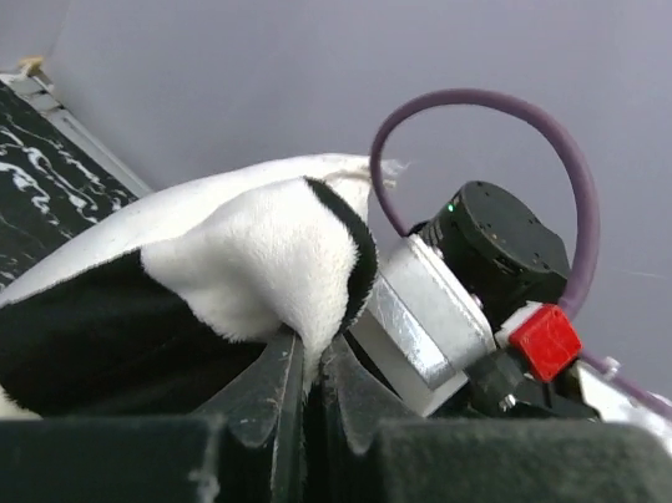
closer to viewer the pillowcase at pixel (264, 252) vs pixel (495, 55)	The pillowcase at pixel (264, 252).
